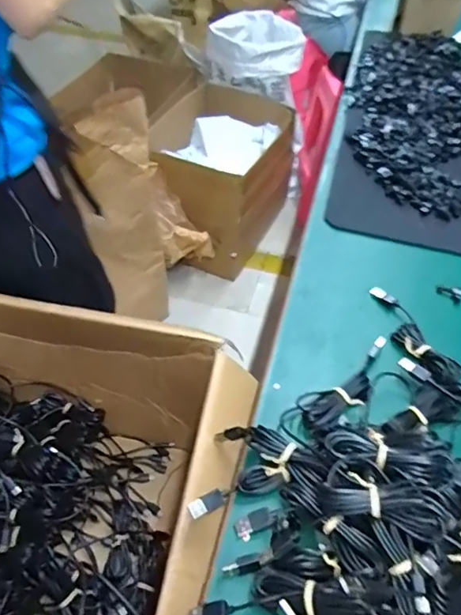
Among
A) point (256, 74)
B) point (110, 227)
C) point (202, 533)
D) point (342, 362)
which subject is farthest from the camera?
point (256, 74)

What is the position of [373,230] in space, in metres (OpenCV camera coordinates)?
(0.199, -0.107, 0.719)

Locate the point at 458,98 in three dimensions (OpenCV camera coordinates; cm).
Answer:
(41.7, -38.2, 93.2)

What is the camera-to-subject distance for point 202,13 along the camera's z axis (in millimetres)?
2440

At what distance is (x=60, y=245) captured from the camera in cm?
80.7

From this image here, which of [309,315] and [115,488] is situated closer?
[309,315]

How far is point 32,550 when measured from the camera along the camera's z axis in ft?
2.009

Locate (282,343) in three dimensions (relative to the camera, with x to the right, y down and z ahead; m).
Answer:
(0.056, 0.038, 0.569)

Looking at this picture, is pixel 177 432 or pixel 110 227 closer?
pixel 177 432

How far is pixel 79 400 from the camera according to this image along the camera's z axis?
74.5cm

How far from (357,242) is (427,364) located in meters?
0.210

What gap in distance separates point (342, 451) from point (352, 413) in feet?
0.327

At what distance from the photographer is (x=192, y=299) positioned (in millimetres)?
1650

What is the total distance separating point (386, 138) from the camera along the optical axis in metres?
0.832

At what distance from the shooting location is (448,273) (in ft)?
2.170

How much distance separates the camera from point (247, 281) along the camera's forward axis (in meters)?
1.658

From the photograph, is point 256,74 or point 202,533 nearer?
point 202,533

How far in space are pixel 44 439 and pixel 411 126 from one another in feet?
2.432

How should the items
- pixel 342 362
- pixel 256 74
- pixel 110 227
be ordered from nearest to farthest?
pixel 342 362, pixel 110 227, pixel 256 74

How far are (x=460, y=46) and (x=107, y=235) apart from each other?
887 millimetres

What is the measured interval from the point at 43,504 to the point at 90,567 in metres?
0.092

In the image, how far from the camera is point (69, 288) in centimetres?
90.6

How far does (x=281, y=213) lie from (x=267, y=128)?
341mm
